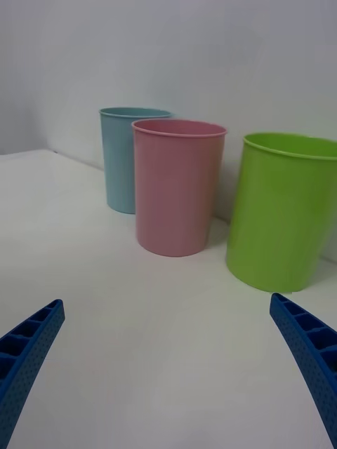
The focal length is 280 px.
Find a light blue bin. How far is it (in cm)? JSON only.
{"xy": [117, 139], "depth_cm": 57.7}
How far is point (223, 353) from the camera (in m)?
0.339
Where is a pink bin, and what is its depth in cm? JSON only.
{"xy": [177, 175], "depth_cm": 43.5}
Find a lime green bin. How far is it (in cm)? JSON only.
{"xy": [286, 201], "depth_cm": 36.9}
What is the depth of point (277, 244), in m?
0.401
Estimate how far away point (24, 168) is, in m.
0.915
